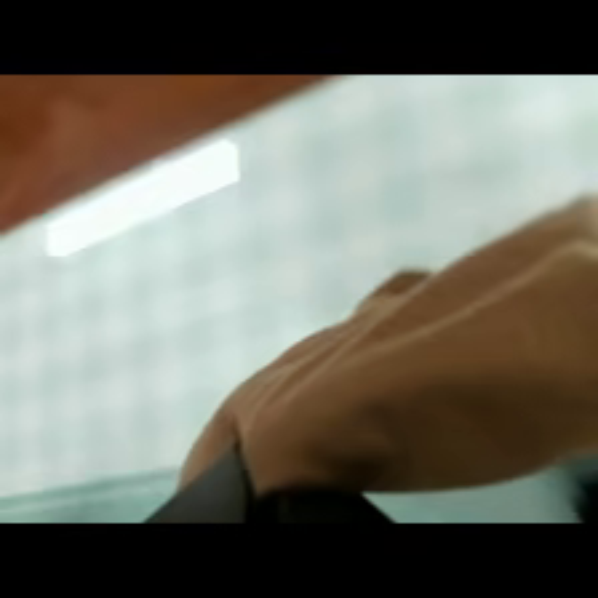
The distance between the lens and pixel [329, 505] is 13.8 centimetres.
